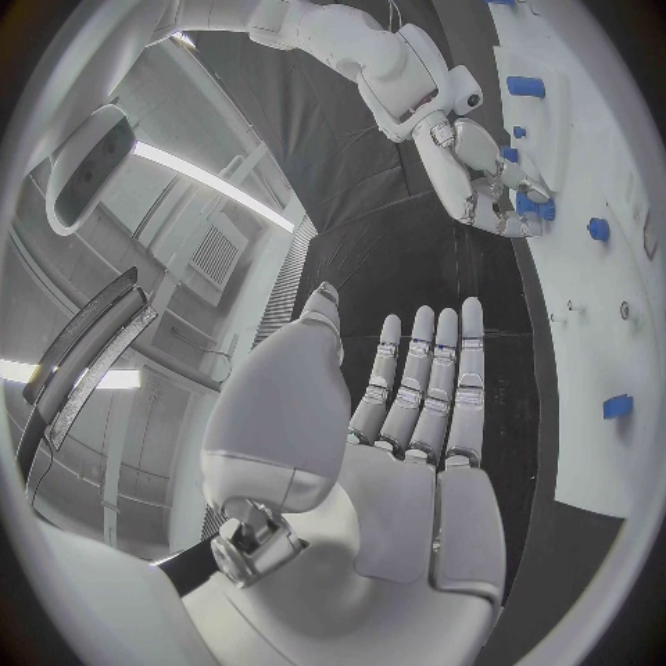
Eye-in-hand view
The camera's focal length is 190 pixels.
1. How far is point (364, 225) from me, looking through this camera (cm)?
124.4 centimeters or so.
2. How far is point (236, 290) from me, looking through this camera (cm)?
226.8 centimeters or so.
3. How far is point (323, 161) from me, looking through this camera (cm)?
108.1 centimeters or so.
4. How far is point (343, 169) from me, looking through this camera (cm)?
109.0 centimeters or so.
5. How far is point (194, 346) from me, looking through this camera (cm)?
209.6 centimeters or so.
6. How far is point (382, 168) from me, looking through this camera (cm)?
99.1 centimeters or so.
